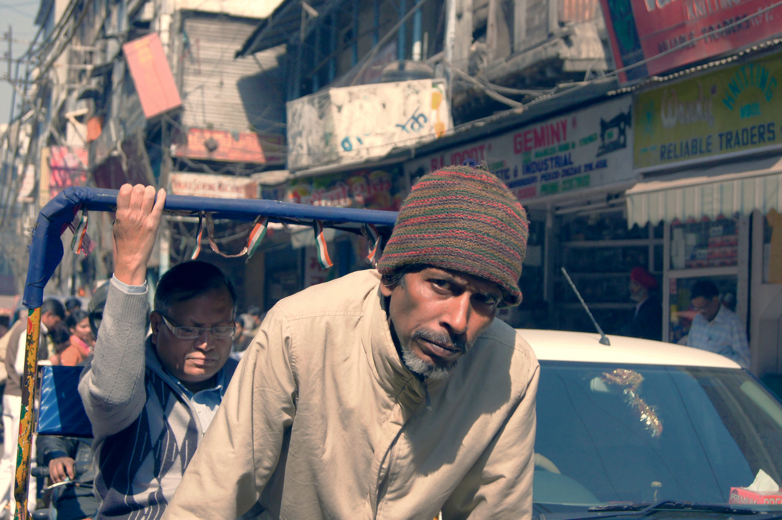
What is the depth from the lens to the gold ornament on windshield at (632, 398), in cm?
292.0
